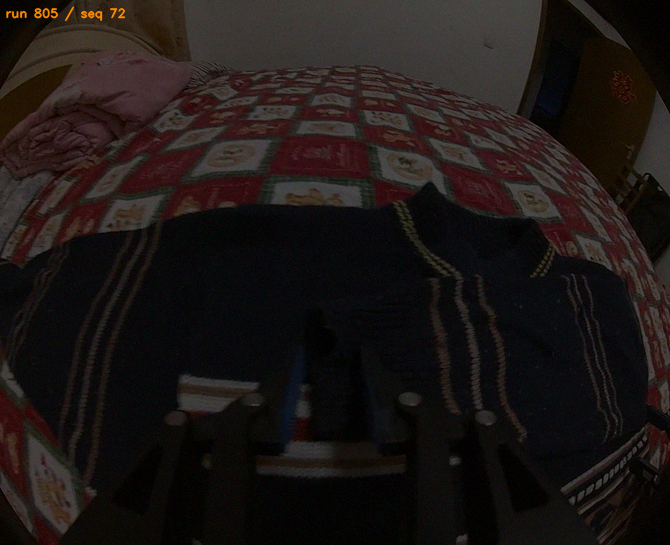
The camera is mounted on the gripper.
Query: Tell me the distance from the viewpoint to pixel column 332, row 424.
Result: 0.104 metres
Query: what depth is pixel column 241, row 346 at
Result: 0.123 metres
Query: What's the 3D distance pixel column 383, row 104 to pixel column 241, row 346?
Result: 0.517 metres
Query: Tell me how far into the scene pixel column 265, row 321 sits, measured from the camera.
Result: 0.132 metres
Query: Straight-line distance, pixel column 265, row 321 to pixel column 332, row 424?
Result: 0.063 metres
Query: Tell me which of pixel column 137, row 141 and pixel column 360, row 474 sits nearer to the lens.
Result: pixel column 360, row 474
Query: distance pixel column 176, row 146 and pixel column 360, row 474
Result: 0.406 metres
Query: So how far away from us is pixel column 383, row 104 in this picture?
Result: 0.413 metres
